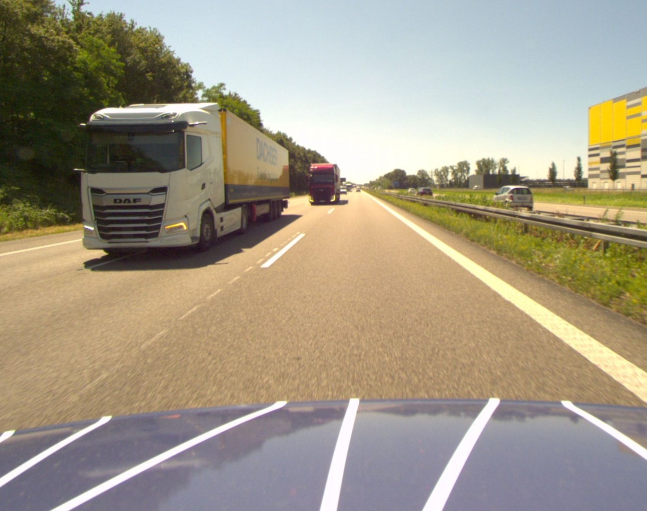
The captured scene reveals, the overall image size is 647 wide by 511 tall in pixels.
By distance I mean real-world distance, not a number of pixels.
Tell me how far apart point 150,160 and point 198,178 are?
253 centimetres

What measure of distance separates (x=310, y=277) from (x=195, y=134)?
4995 millimetres

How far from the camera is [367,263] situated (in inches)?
356

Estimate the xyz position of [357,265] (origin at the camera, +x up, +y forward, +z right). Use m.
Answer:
(-0.22, 8.88, 0.72)

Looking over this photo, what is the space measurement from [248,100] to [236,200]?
2279 inches

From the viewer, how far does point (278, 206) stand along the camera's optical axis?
858 inches

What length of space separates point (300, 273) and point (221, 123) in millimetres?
6334

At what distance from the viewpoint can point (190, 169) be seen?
418 inches

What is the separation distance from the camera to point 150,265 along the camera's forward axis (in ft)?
32.6

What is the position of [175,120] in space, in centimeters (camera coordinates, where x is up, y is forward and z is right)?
(314, 954, -346)

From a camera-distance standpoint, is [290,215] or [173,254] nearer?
[173,254]

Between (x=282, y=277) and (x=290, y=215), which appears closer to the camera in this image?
(x=282, y=277)

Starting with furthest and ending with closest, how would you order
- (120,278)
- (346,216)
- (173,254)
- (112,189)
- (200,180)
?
(346,216) > (173,254) > (200,180) > (112,189) > (120,278)

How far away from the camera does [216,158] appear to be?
1155cm

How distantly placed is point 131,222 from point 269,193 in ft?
31.9

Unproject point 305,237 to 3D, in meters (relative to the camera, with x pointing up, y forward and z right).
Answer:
(0.63, 14.26, -0.62)

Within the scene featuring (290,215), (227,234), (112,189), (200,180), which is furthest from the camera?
(290,215)

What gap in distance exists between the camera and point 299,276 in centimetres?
811

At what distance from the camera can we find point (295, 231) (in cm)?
1627

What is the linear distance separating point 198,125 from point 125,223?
2.89 meters

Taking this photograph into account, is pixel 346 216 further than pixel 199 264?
Yes

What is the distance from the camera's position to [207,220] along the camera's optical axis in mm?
10962

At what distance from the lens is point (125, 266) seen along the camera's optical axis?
9966 mm
